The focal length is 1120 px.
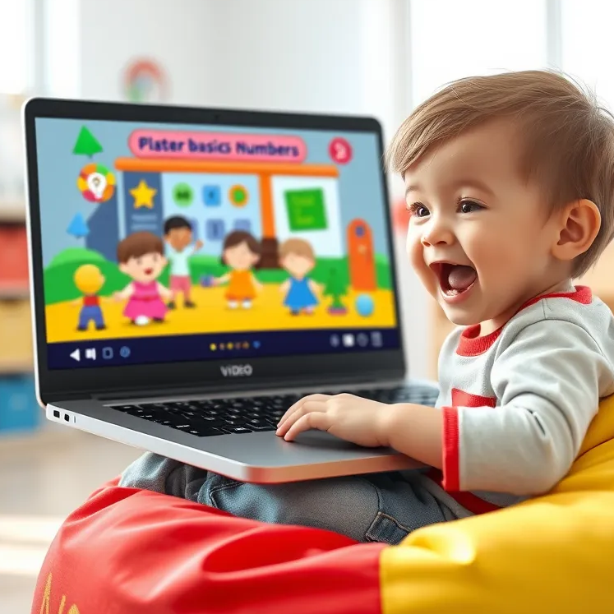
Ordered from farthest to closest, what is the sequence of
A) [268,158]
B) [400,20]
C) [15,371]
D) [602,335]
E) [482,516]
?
1. [400,20]
2. [15,371]
3. [268,158]
4. [602,335]
5. [482,516]

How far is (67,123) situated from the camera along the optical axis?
4.83 feet

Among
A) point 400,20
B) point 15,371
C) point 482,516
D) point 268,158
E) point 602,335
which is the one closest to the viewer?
point 482,516

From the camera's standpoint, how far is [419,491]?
115 centimetres

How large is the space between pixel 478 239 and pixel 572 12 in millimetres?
4656

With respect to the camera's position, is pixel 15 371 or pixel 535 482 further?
pixel 15 371

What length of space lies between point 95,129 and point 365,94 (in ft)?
13.9

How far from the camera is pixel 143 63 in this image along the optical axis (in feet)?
18.8

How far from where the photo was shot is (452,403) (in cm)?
119

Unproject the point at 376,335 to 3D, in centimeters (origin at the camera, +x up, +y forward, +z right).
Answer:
(-4, 164, 10)

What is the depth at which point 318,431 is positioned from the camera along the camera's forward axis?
3.70ft

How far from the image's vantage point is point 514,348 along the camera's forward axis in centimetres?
108

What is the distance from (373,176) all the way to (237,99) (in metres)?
4.52

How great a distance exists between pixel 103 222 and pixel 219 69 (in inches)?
189

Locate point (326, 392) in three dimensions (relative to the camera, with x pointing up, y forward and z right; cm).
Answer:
(-11, 146, 3)

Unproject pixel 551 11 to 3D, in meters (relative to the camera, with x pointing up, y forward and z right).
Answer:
(1.45, 5.43, 1.20)

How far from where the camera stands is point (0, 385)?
4.77m

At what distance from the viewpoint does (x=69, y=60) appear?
215 inches

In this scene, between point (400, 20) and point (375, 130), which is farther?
point (400, 20)

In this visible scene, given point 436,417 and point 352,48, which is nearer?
point 436,417

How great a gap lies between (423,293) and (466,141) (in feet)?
14.7

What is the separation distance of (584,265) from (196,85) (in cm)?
500

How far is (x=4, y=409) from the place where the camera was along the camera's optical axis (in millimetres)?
4794
